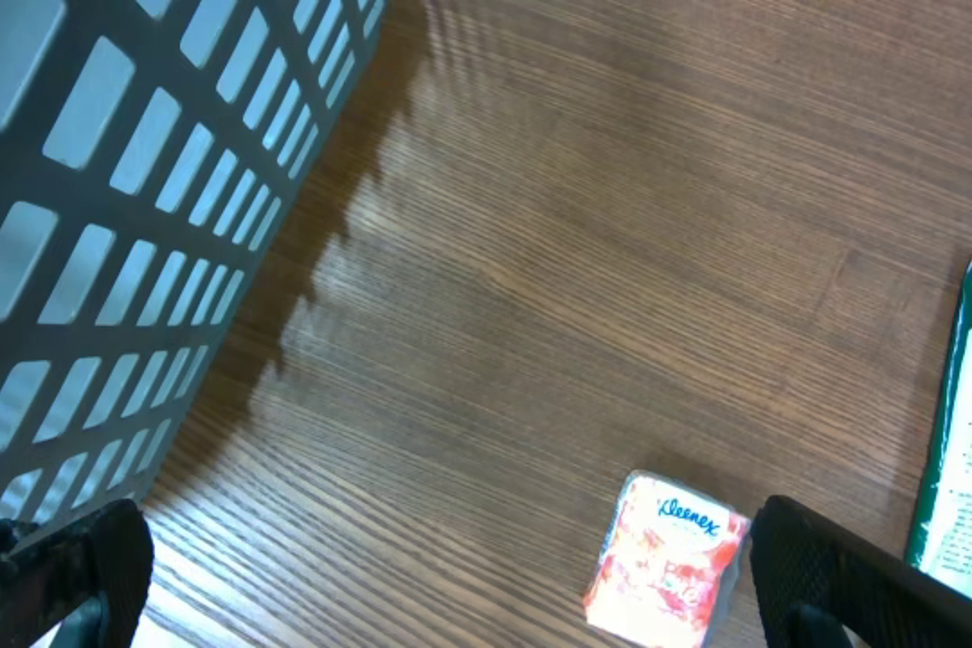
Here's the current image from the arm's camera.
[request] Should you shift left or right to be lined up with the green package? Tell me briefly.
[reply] Right, as far as I can tell.
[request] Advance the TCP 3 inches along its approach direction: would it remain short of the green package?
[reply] yes
